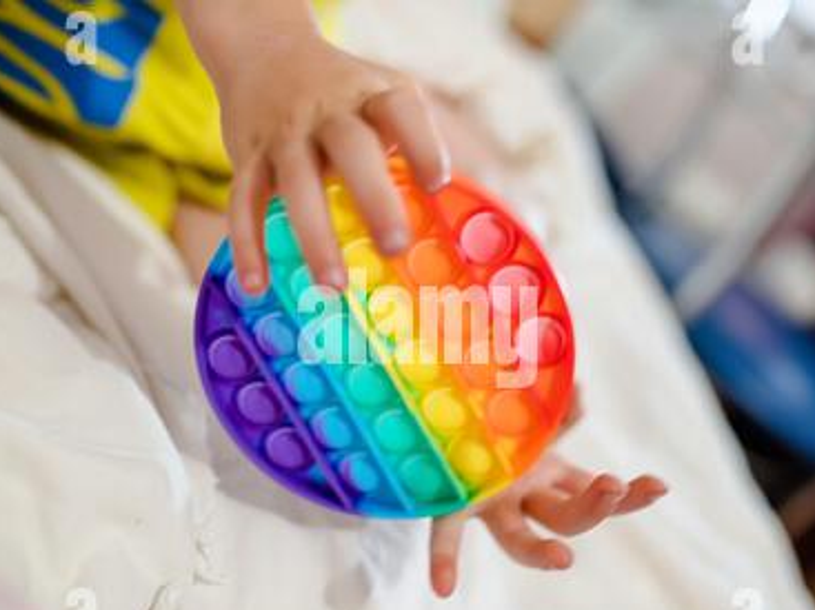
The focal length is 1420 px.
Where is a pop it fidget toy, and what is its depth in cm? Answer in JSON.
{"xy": [383, 367], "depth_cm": 46.9}
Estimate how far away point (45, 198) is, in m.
0.56
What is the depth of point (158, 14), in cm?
55.1
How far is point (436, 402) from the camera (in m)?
0.48
